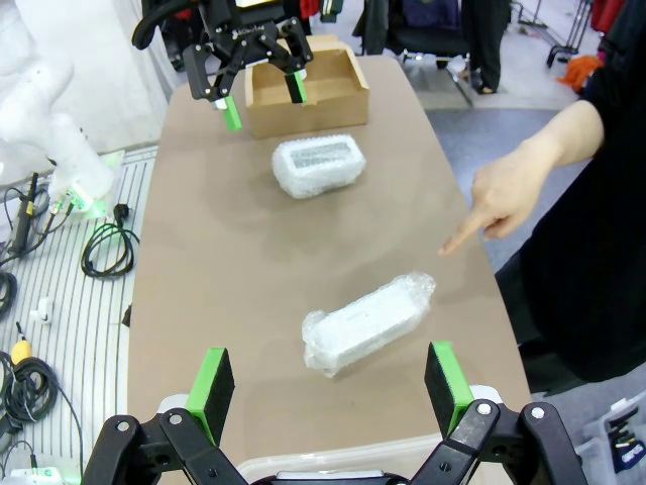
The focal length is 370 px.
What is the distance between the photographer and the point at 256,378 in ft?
1.614

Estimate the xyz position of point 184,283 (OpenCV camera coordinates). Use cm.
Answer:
(-22.8, 5.5, 57.5)

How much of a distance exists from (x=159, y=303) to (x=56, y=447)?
0.427 m

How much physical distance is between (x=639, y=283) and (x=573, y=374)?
0.941 feet

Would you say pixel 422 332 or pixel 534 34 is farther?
pixel 534 34

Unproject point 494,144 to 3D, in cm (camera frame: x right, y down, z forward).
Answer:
(102.6, -62.9, 199.1)

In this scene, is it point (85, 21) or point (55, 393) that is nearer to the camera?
point (55, 393)

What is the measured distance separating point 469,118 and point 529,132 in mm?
422

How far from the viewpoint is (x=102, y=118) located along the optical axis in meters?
1.715

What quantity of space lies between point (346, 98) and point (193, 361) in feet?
1.782

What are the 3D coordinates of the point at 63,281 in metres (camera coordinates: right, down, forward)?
(-0.633, 0.076, 0.739)

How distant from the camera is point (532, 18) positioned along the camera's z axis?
2940mm

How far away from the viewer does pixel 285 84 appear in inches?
32.65

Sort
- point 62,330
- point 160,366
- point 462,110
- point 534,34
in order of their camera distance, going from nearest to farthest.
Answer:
point 160,366, point 62,330, point 462,110, point 534,34

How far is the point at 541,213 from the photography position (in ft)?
5.740

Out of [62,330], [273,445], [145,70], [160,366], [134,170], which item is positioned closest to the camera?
[273,445]

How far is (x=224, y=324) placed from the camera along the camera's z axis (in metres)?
0.536

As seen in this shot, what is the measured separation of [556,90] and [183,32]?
2.748 metres

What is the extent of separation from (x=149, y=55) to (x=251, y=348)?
1920 mm

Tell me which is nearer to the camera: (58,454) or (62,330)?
(58,454)

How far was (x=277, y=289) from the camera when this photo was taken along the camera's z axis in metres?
0.562

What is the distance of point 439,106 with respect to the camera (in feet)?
7.108

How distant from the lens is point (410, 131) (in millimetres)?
730
